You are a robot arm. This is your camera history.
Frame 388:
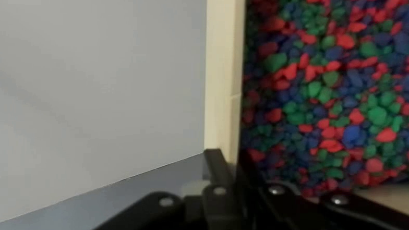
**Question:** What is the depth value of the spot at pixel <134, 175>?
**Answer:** 0.610 m

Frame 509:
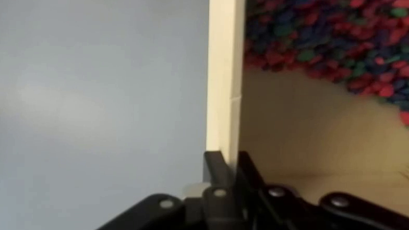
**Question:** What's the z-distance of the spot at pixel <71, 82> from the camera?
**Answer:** 1.106 m

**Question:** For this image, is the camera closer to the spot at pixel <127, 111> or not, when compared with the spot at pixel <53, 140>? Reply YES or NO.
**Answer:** YES

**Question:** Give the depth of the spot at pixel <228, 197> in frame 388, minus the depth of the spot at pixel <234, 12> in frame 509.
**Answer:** -0.022 m

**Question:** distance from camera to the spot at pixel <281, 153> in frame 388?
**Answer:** 0.221 m

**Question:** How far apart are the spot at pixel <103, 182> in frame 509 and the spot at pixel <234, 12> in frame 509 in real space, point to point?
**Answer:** 0.752 m

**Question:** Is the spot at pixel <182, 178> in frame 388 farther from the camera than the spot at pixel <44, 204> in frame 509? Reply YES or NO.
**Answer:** NO

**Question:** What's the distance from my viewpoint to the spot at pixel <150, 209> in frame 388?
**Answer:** 0.113 m

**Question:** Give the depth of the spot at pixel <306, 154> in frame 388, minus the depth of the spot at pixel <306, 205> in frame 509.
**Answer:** 0.097 m

